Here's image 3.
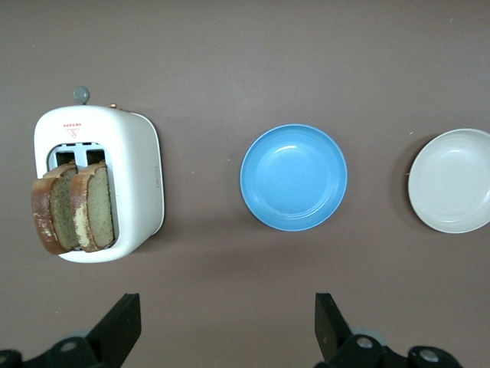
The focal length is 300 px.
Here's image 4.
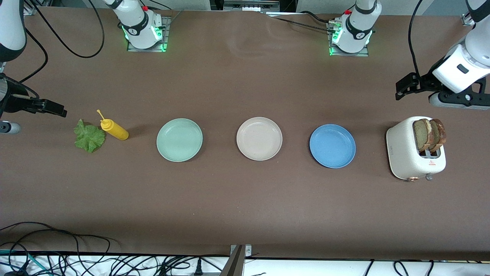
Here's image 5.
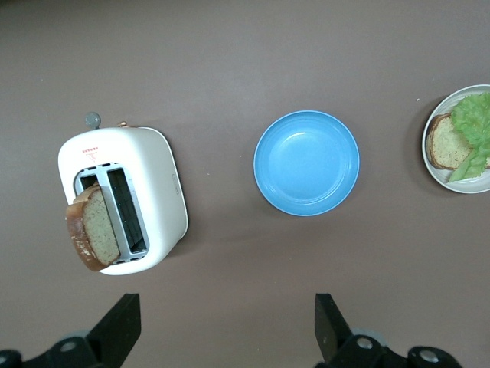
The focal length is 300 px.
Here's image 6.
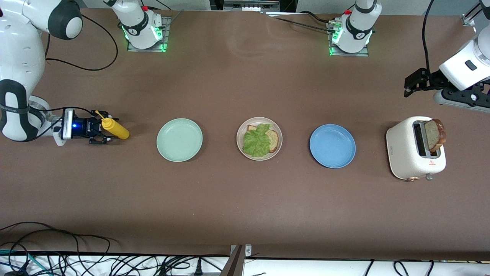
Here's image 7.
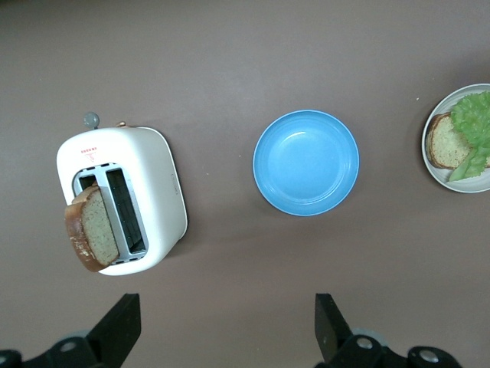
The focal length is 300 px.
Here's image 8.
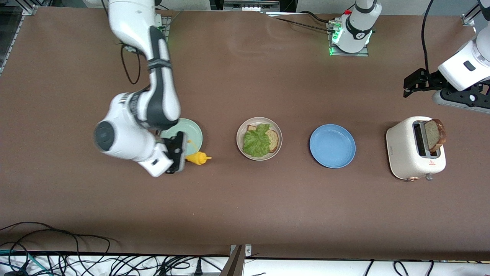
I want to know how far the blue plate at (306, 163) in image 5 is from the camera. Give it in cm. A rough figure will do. 58
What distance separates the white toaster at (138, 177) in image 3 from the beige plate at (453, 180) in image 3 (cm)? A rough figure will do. 57
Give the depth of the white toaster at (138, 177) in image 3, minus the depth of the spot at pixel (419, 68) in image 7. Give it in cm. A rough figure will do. -11
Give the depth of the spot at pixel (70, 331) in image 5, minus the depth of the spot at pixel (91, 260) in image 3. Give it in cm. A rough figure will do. 23
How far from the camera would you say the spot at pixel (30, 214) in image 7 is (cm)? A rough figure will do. 61
